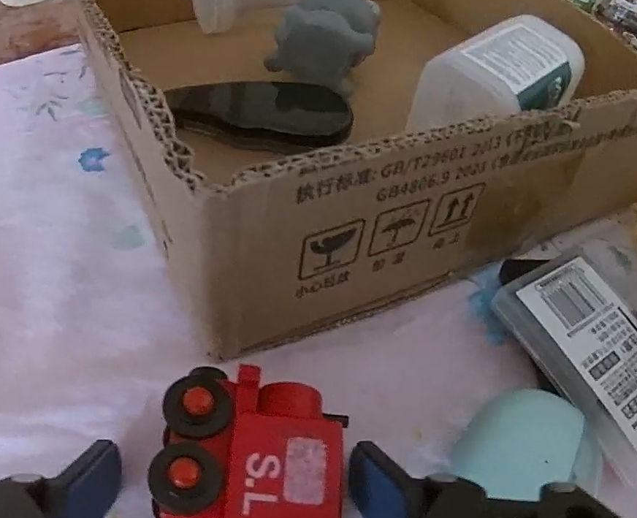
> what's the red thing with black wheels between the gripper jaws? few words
a toy train
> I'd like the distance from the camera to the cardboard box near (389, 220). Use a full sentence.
The z-distance from the camera to the cardboard box near (389, 220) is 6.2 inches.
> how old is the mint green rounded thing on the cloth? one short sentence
The photo can't show how old it is.
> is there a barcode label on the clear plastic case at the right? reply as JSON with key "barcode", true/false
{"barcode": true}
